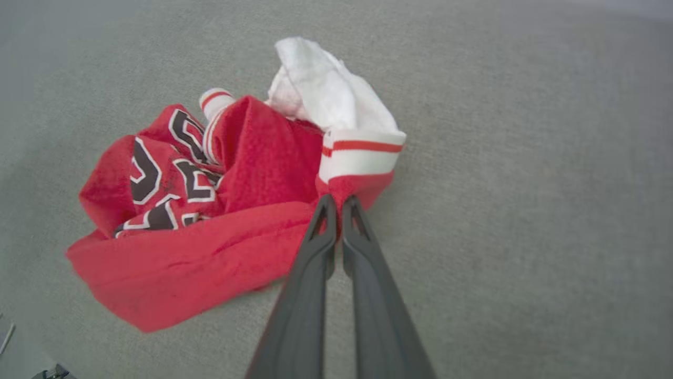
I'd like the distance from the camera to the surface at x=266, y=146.
The estimated depth of the surface at x=266, y=146 from the camera is 14.4 cm.
Need to know the nearer one: the surface at x=499, y=222 or the surface at x=268, y=276.
Comparing the surface at x=499, y=222 with the surface at x=268, y=276, the nearer to the camera is the surface at x=268, y=276.
Please compare the surface at x=408, y=234 and the surface at x=589, y=39 and say which is nearer to the camera.
Measured from the camera, the closer of the surface at x=408, y=234 and the surface at x=589, y=39 is the surface at x=408, y=234.
What's the as-the-crow-flies distance from the surface at x=512, y=183 to the surface at x=499, y=222?
The distance from the surface at x=512, y=183 to the surface at x=499, y=222 is 3.1 cm.
Could you estimate how far the surface at x=612, y=310 is from the camera?
The distance between the lens and the surface at x=612, y=310 is 14.4 cm.
